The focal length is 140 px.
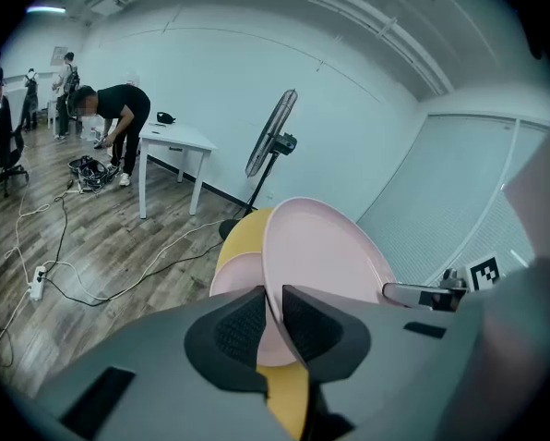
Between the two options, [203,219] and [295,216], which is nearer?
[295,216]

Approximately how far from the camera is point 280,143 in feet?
3.239

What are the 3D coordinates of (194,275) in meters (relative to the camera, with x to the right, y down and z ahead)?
(-0.597, 0.412, 0.908)

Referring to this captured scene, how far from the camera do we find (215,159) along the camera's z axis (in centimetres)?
168.8

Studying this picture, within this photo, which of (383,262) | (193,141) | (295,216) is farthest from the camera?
(193,141)

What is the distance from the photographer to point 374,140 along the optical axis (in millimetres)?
1275

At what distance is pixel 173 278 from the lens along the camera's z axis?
80.1 centimetres

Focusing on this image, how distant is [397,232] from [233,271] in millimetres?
1430

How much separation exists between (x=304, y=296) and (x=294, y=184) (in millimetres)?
1705

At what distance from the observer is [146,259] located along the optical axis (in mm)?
772

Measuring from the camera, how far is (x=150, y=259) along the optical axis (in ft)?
2.610

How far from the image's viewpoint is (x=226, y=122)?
4.769 ft

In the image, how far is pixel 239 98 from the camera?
1308 millimetres

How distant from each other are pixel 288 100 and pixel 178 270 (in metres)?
1.486

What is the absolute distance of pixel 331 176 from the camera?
1.552m

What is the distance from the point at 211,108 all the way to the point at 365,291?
2.141m

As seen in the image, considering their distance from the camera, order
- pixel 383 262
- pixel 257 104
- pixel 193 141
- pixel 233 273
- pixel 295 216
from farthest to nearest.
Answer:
pixel 257 104, pixel 193 141, pixel 233 273, pixel 383 262, pixel 295 216

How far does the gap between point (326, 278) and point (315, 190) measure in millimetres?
1629

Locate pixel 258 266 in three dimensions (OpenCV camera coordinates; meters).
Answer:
(-0.040, 0.115, 0.334)

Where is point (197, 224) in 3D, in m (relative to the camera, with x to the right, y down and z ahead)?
(-0.787, 0.038, 1.316)

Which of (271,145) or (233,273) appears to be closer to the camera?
(233,273)

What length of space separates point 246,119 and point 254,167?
0.845 meters
